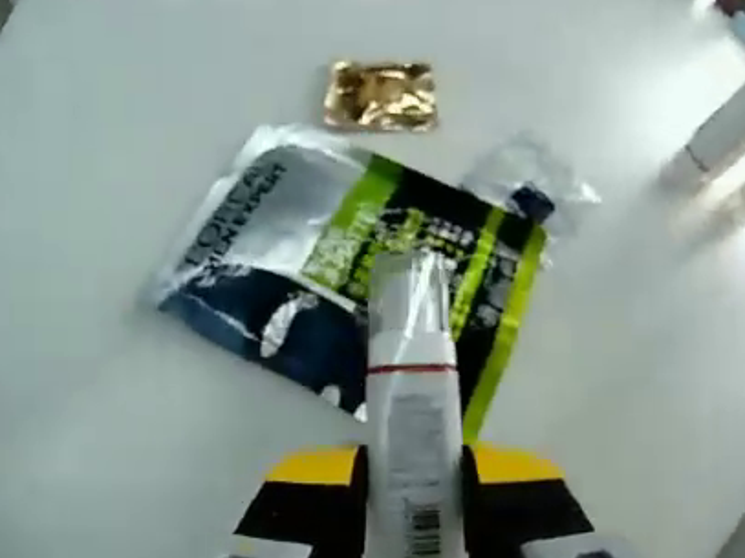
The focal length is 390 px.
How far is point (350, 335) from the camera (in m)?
0.154
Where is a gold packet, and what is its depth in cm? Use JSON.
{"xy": [381, 94], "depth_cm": 20.7}
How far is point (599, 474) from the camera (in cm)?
14.7
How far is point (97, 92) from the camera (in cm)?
19.1
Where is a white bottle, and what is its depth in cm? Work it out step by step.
Pixel: (410, 412)
Endpoints: (368, 433), (462, 433)
Size in pixels = 462 - 368 = 94 px
Physical size ≈ 2.7 cm
Depth = focal length × physical size / size in pixels = 390 × 2.7 / 94 = 11.2 cm
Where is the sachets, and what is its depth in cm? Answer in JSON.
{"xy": [357, 264], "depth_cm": 16.5}
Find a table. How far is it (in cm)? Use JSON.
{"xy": [105, 160], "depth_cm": 17.3}
